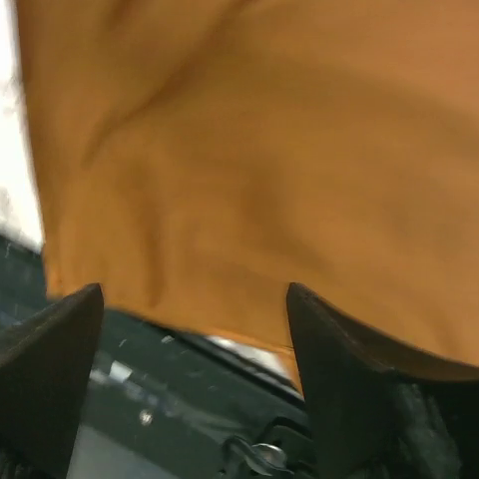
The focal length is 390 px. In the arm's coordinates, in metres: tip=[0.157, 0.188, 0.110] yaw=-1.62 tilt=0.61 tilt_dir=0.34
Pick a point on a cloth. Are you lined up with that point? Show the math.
Cloth: pixel (232, 150)
Going straight down, the gripper lands at: (240, 226)
Error right in the picture ~ -0.005 m
Error up in the picture ~ 0.046 m
Picture right, in the arm's axes = (cos(yaw), sin(yaw)) = (cos(-1.62), sin(-1.62)) = (-0.049, -0.999)
Picture up, in the arm's axes = (-sin(yaw), cos(yaw)) = (0.999, -0.049)
Move = error right * picture right + error up * picture up = -0.005 * (-0.049, -0.999) + 0.046 * (0.999, -0.049) = (0.046, 0.003) m
New position = tip + move = (0.157, 0.188) + (0.046, 0.003) = (0.203, 0.191) m
Length of the move = sqrt(0.046**2 + 0.003**2) = 0.046 m
Lined up (within 0.02 m)? 0.046 >= 0.02, so no
